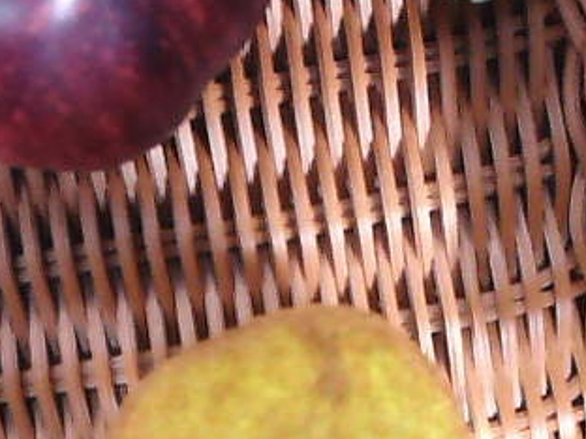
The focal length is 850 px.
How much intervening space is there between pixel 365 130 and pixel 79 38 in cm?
6.9

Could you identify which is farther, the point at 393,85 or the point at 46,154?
the point at 393,85

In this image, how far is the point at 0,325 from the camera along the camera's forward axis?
15.7cm

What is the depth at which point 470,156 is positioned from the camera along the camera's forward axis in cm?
15.5

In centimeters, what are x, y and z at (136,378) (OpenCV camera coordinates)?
(-2.9, 2.9, 15.6)

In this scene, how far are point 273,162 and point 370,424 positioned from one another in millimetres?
63

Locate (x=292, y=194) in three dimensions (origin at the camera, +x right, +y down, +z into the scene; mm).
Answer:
(0, -5, 157)

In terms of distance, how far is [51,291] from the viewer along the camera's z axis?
0.518 feet

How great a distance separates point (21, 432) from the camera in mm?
157

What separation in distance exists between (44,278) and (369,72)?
70mm

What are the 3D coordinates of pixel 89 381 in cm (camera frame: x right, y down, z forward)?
(-3.8, 3.0, 15.7)

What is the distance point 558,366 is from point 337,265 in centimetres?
4.5

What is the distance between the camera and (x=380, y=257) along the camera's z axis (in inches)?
6.18

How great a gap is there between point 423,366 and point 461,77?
0.204 feet

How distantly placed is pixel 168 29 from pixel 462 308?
8.2cm

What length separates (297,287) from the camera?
156 millimetres

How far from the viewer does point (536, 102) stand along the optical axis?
0.155m

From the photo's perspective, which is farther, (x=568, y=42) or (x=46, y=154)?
(x=568, y=42)

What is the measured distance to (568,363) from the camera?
0.512 feet

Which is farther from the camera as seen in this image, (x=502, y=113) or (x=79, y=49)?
(x=502, y=113)

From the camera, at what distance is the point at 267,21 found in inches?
6.05
